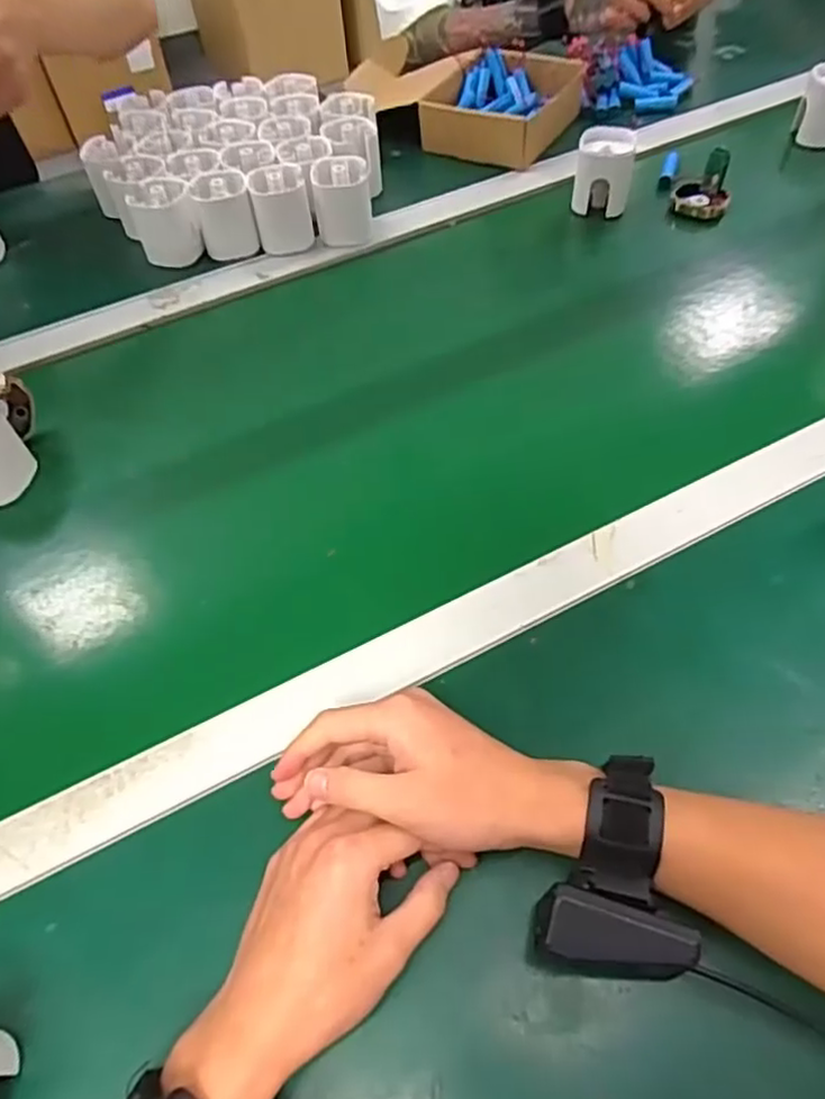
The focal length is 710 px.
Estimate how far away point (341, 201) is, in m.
0.68
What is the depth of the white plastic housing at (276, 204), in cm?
71.6
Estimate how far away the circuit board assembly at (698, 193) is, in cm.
72.8
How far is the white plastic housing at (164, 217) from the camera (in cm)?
70.7
